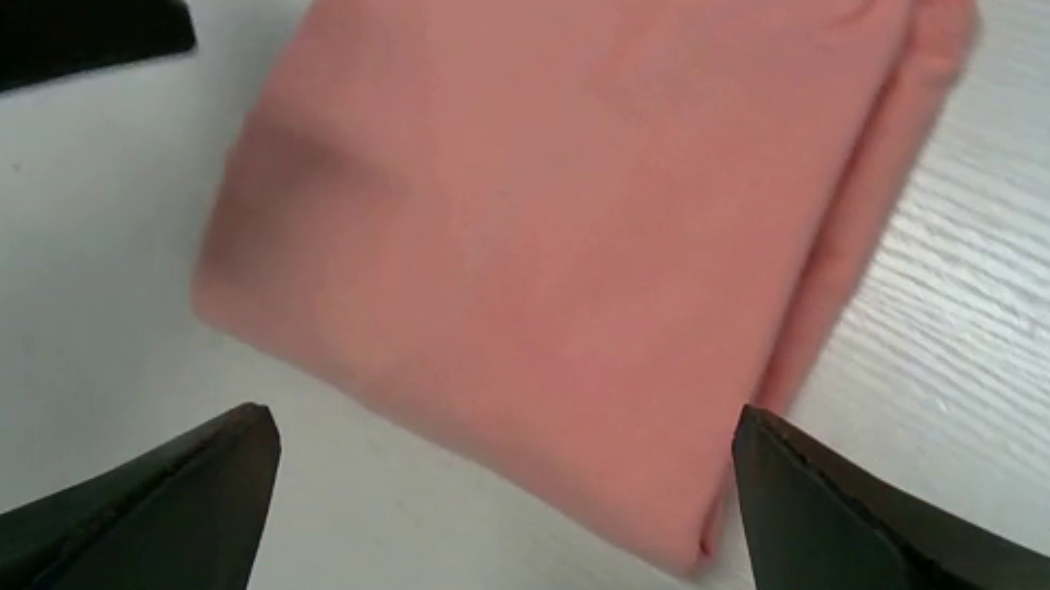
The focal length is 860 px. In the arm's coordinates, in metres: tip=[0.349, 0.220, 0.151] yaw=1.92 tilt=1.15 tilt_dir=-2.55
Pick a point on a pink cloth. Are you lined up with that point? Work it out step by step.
Pink cloth: at (570, 162)
Spot straight below the gripper: (702, 461)
Gap right in the picture ≈ -0.041 m
Gap up in the picture ≈ 0.098 m
Picture right, in the arm's axes = (cos(yaw), sin(yaw)) = (cos(1.92), sin(1.92)) = (-0.342, 0.940)
Picture up, in the arm's axes = (-sin(yaw), cos(yaw)) = (-0.940, -0.342)
Move = gap right × picture right + gap up × picture up = -0.041 × (-0.342, 0.940) + 0.098 × (-0.940, -0.342) = (-0.078, -0.072) m
Target = tip + move = (0.349, 0.220) + (-0.078, -0.072) = (0.271, 0.148) m
Length of the move = √((-0.078)² + (-0.072)²) = 0.106 m
Lined up (within 0.02 m)? 0.106 ≥ 0.02, so no
